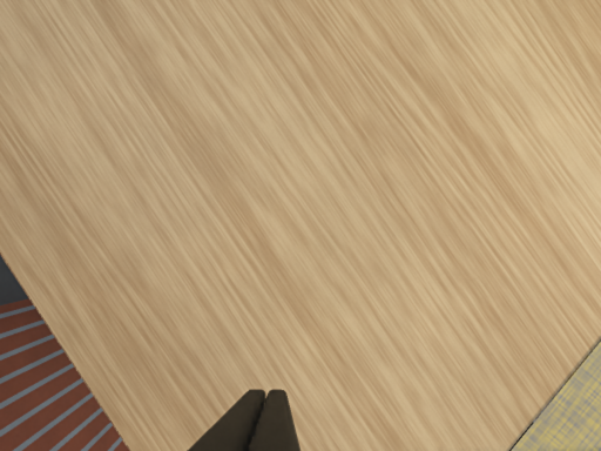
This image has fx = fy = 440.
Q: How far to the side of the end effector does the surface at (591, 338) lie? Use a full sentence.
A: Measured left/right from the fingertips, the surface at (591, 338) sits 15.3 cm to the right.
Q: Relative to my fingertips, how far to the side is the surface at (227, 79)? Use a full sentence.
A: To line the gripper up with the surface at (227, 79), it needs to move 3.0 cm to the left.
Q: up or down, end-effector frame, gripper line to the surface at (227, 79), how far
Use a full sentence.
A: The gripper-frame vertical offset from the gripper line to the surface at (227, 79) comes out to 13.0 cm up.
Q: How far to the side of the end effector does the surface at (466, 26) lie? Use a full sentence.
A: The lateral move that lines the hand up with the surface at (466, 26) is 9.2 cm to the right.
